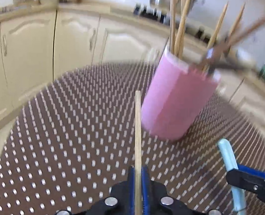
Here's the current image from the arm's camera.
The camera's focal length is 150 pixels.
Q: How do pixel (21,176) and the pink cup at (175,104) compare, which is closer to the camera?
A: pixel (21,176)
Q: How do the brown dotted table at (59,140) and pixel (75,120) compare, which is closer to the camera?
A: brown dotted table at (59,140)
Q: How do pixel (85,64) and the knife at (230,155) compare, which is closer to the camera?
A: knife at (230,155)
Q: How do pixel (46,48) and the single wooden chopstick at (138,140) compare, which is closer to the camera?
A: single wooden chopstick at (138,140)
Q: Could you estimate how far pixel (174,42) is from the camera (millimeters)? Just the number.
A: 166
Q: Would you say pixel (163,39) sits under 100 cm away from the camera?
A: yep
